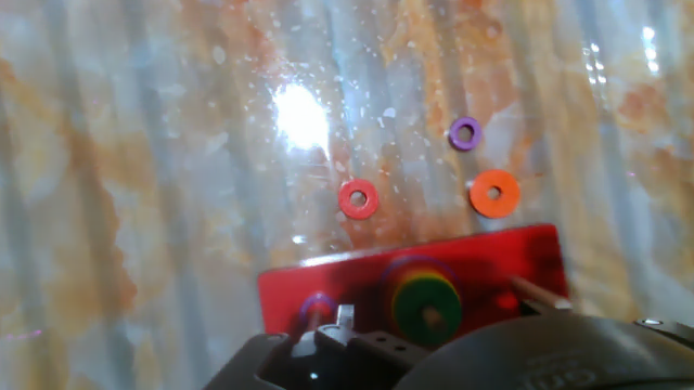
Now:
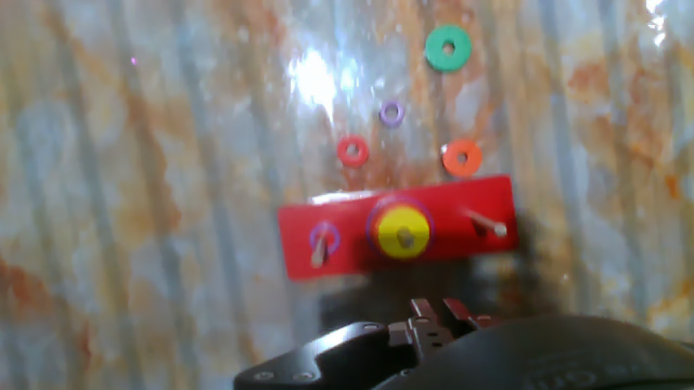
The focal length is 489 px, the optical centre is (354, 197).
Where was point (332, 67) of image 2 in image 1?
[330, 94]
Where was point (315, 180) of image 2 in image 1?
[309, 237]
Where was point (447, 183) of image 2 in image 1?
[478, 235]
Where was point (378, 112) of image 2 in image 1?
[389, 148]
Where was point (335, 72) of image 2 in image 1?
[334, 99]
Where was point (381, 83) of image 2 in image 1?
[391, 113]
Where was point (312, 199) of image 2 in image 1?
[306, 262]
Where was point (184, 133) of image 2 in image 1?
[141, 181]
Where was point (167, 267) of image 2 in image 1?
[116, 357]
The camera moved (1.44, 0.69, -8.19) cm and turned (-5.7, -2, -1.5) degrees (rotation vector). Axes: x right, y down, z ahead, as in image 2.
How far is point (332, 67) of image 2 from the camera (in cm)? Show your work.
Match in image 1: (330, 94)
Lens distortion: small
Without the rotation = (330, 94) rotated by (5.7, 2, 1.5) degrees = (350, 42)
Parallax in y = 42 - 67 = -25 px
Pixels from centre = 42 - 197 = -155 px
Depth = (focal length × move down - pixels from centre × move ahead) / parallax = (489 × 0.69 - (-155) × (-8.19)) / (-25) = (337.41 - 1269.45) / (-25) = -932.04 / (-25) = 37.3 cm
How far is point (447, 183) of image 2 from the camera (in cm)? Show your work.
Match in image 1: (478, 235)
Lens distortion: small
Without the rotation = (478, 235) rotated by (5.7, 2, 1.5) degrees = (496, 190)
Parallax in x = 496 - 447 = 49 px
Pixels from centre = 496 - 354 = 142 px
Depth = (focal length × move right - pixels from centre × move ahead) / parallax = (489 × 1.44 - 142 × (-8.19)) / 49 = (704.16 - (-1162.98)) / 49 = 1867.14 / 49 = 38.1 cm
